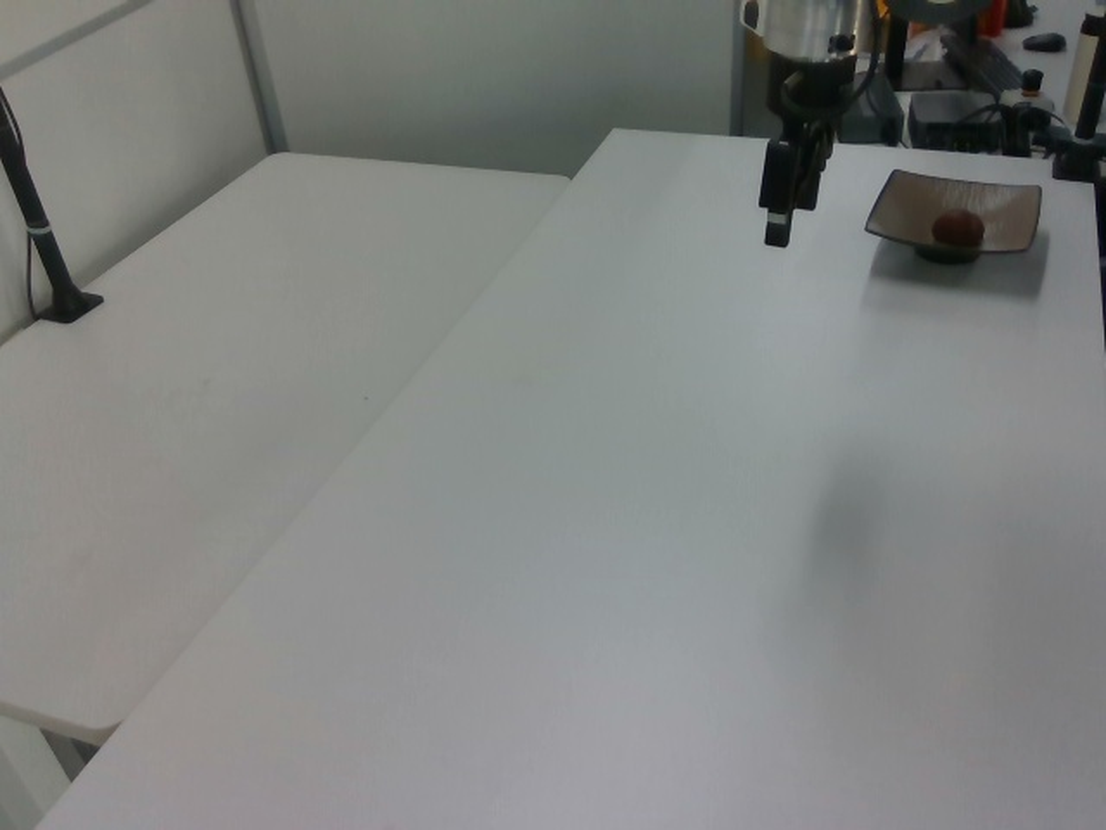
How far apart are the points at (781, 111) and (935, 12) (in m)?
0.179
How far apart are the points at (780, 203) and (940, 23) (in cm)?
20.4
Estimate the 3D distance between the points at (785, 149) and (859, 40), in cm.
10.6
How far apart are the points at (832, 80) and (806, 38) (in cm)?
4.6
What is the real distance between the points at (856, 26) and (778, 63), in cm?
7.3
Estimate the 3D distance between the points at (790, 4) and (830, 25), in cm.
3.7
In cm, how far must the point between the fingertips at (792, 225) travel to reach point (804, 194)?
4.6
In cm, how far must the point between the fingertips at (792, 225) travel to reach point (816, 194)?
4.8
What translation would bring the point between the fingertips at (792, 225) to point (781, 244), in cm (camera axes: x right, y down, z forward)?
-1.8, 2.5, -3.9
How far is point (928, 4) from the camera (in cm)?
76.6
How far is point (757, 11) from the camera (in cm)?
94.1
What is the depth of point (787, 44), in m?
0.893
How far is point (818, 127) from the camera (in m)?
0.968
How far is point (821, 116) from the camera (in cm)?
92.3
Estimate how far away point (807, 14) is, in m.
0.870
